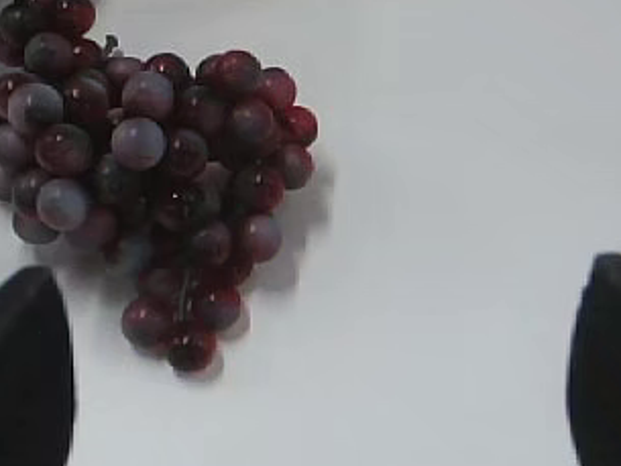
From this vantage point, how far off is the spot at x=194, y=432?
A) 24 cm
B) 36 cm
B)

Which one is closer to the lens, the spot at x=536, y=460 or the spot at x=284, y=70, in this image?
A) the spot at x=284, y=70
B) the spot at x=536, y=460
B)

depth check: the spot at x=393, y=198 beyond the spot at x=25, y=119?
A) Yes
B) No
A)

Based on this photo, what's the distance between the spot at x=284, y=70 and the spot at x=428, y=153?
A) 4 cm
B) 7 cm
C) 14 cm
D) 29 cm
B)

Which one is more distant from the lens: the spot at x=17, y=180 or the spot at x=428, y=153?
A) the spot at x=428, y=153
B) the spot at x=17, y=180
A)

